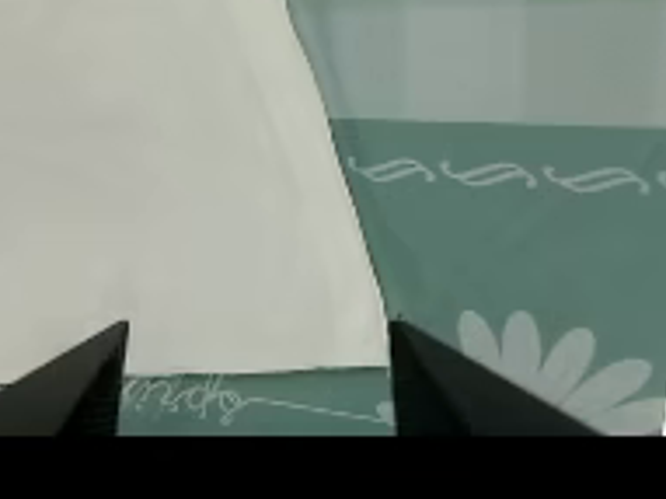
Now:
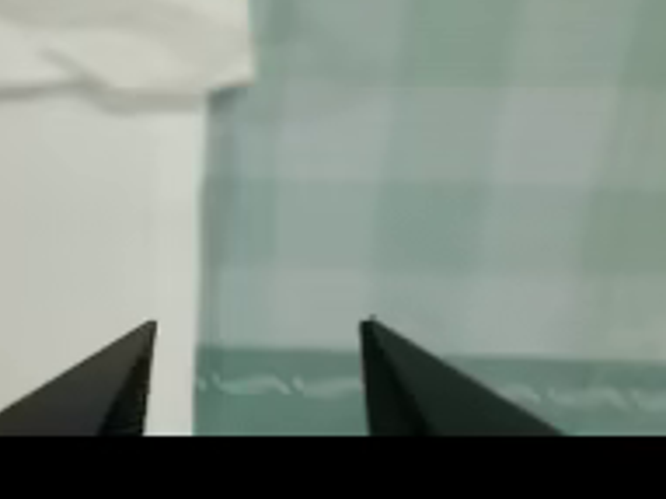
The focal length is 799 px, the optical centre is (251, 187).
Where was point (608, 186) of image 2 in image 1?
out of view
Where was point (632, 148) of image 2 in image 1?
out of view
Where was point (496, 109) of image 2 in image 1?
out of view
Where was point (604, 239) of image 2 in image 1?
out of view
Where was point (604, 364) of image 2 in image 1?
out of view
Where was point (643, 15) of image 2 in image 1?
out of view
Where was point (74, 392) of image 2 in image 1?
on the gripper
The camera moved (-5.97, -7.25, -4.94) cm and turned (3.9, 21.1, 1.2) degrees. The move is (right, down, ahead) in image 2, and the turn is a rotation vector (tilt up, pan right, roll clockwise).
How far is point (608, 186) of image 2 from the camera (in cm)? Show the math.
Same point in image 1: out of view, so can't triangulate
Estimated depth ≈ 31.1 cm
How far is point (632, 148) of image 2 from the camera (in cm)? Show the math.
Same point in image 1: out of view, so can't triangulate
Estimated depth ≈ 30.5 cm
